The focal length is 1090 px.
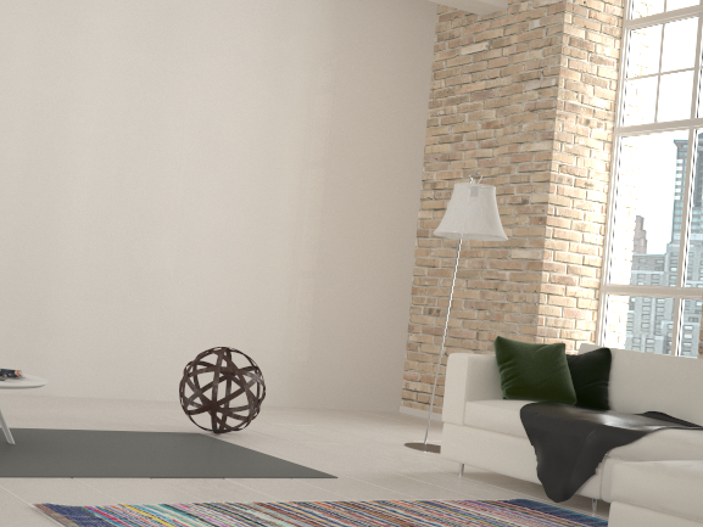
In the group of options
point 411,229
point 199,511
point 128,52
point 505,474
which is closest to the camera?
point 199,511

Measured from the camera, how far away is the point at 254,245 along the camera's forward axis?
351 inches

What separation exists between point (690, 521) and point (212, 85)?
593 centimetres

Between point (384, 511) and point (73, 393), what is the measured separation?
400cm

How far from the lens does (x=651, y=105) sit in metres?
8.86

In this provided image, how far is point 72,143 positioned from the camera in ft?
26.1

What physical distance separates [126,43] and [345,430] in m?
3.36

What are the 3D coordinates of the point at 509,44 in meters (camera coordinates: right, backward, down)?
(1.29, -9.19, -1.82)

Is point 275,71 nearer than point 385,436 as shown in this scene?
No

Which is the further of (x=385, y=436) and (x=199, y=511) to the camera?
(x=385, y=436)

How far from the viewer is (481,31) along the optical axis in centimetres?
949

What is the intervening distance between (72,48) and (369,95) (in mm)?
2769

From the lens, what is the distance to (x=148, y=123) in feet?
27.3

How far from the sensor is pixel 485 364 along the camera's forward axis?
6.16 m

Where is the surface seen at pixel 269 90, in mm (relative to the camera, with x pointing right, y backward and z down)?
(-680, -8970, -1434)

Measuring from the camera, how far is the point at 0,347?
7.67 metres

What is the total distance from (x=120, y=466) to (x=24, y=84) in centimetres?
378

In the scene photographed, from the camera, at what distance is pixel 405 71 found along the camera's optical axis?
9801 mm

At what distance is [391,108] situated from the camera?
972 cm

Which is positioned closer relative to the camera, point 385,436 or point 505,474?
point 505,474

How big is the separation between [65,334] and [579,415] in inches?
160

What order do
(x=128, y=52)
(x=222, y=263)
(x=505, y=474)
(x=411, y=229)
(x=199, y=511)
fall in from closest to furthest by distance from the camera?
(x=199, y=511) → (x=505, y=474) → (x=128, y=52) → (x=222, y=263) → (x=411, y=229)

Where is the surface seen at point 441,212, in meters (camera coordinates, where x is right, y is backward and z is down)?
(0.78, -9.66, -0.45)
